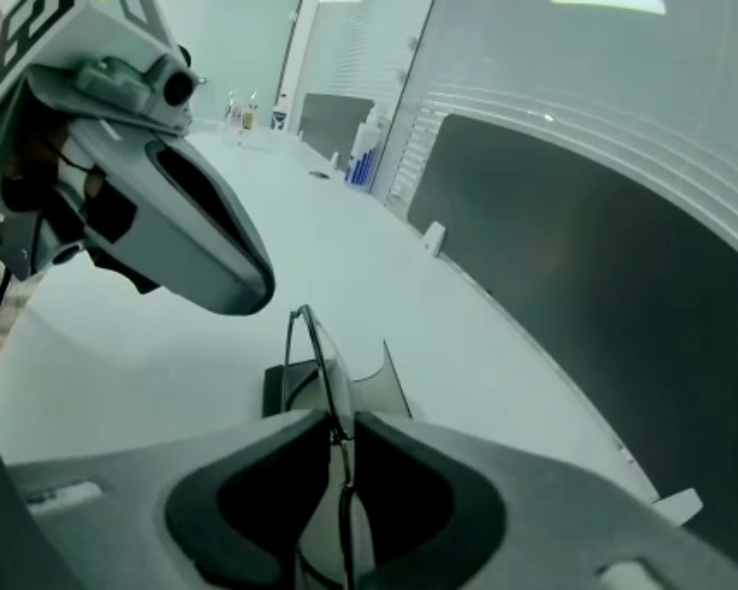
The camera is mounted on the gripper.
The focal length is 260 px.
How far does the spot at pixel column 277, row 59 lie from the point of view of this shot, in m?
1.619

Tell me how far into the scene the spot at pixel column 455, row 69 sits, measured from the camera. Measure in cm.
41.4

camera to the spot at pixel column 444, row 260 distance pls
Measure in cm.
47.3

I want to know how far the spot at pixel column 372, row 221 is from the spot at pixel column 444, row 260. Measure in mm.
170

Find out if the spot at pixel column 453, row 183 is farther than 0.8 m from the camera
No.

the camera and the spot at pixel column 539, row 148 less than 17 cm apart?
No.

